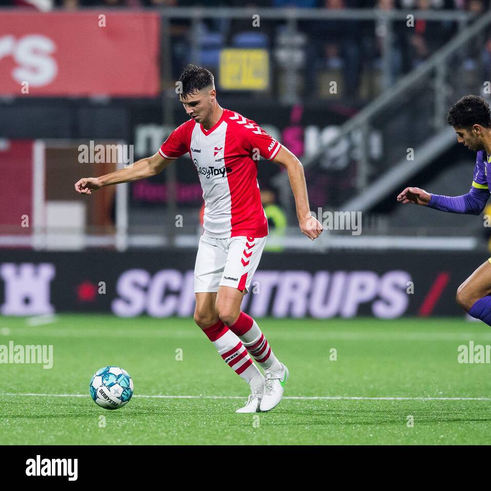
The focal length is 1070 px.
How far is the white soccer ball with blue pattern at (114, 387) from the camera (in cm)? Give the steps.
Opposite edges: (89, 387), (133, 387)
Real size ≈ 29.2 cm
Apparent size = 133 - 89 = 44 px
Depth = focal length · real size / apparent size = 1070 · 29.2 / 44 = 710.1 cm
